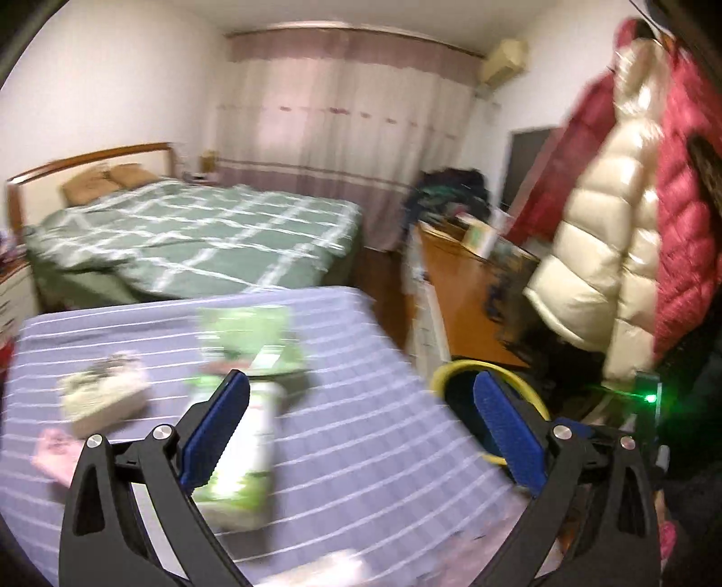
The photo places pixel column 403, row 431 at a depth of 29 cm.
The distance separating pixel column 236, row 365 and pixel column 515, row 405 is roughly 26 cm.
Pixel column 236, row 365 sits 27 cm from the camera.
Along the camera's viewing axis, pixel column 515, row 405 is 8 cm out.
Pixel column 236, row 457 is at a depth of 17 cm.
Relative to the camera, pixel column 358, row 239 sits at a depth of 219 cm.
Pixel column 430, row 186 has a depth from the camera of 219 cm.
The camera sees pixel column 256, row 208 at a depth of 166 cm.
